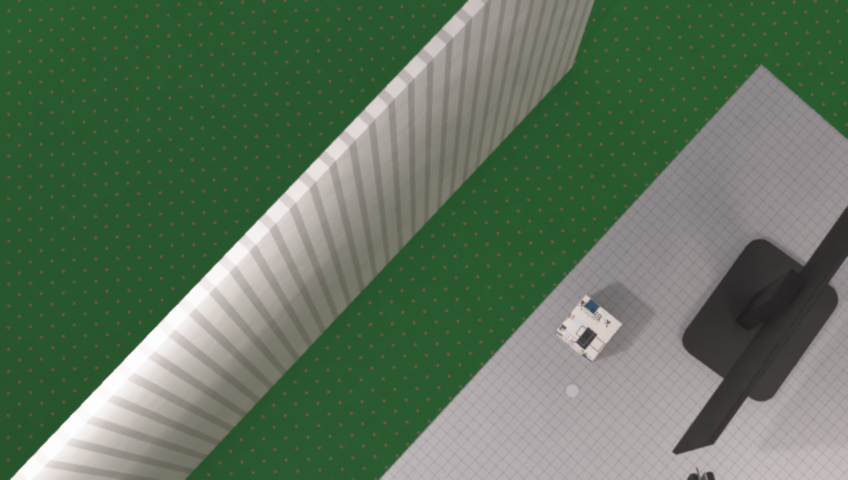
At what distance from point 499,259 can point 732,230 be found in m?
0.909

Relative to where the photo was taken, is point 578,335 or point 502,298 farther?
point 502,298

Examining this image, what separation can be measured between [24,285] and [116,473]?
35.85 inches

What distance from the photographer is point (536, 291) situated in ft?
11.639

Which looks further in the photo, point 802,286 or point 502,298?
point 502,298

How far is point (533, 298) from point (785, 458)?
3.202 ft

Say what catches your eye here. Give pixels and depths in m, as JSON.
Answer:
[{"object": "monitor", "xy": [745, 317], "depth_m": 2.608}]

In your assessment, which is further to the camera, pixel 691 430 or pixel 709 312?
pixel 709 312

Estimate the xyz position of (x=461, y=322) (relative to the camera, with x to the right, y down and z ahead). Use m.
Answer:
(0.078, 0.171, 3.536)

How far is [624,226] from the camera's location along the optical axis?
2715 millimetres

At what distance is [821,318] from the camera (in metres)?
2.682

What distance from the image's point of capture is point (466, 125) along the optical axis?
3.030 m

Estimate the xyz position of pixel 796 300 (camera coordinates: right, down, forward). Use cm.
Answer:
(51.7, 8.4, 236.6)

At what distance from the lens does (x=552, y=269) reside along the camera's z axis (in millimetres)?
3555

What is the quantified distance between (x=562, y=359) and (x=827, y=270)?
1.772ft

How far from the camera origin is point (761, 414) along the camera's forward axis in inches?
104.97

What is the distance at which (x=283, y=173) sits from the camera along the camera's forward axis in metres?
3.587

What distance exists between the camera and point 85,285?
3547mm
